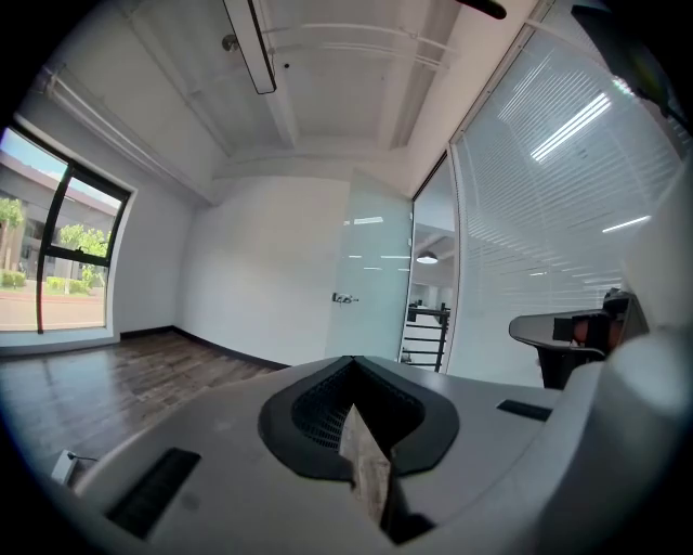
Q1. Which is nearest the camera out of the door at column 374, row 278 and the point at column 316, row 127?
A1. The door at column 374, row 278

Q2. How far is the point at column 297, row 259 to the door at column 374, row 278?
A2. 0.92 m

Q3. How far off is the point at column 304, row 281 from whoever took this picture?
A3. 1.84 m

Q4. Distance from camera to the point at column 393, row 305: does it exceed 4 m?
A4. No

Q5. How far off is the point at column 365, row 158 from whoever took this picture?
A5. 2.11 m

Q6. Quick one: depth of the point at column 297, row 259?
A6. 1.86 m

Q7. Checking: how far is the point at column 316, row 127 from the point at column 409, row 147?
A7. 1.45 m

